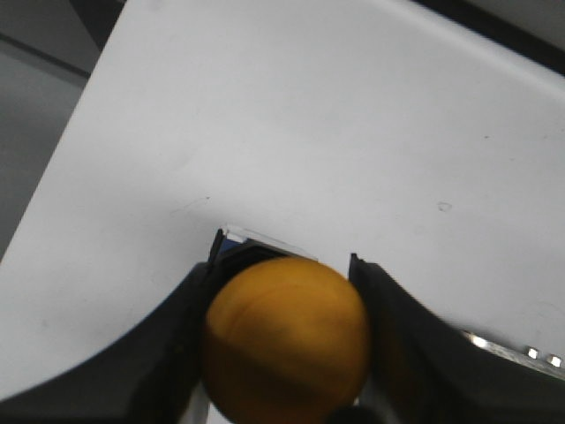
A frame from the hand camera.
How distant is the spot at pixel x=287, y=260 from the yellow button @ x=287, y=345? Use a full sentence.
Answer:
The distance of the yellow button @ x=287, y=345 from the spot at pixel x=287, y=260 is about 2.1 centimeters.
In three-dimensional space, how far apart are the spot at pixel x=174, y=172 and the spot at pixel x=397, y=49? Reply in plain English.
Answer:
Straight-line distance, the spot at pixel x=174, y=172 to the spot at pixel x=397, y=49: 16.4 centimeters.
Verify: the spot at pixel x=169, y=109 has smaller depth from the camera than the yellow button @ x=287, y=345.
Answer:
No
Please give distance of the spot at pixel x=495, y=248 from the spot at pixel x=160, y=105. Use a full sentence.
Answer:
The actual distance between the spot at pixel x=495, y=248 and the spot at pixel x=160, y=105 is close to 23.1 centimeters.
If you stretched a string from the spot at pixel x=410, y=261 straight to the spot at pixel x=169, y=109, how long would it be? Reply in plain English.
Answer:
Straight-line distance, the spot at pixel x=410, y=261 to the spot at pixel x=169, y=109: 17.6 centimeters.
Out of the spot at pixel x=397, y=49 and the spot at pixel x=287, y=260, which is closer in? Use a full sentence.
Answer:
Between the spot at pixel x=397, y=49 and the spot at pixel x=287, y=260, the one closer to the camera is the spot at pixel x=287, y=260.
